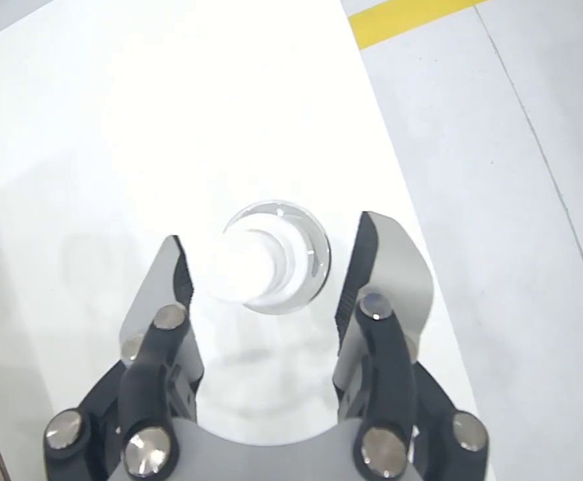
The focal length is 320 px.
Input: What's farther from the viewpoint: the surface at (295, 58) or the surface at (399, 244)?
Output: the surface at (295, 58)
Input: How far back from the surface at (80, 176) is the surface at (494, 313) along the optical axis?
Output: 55.3 cm
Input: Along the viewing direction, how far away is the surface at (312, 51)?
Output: 19.6 cm
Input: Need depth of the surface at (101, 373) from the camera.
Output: 21.3 cm
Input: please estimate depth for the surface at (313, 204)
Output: 19.8 cm
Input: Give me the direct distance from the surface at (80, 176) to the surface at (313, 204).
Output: 16.0 cm
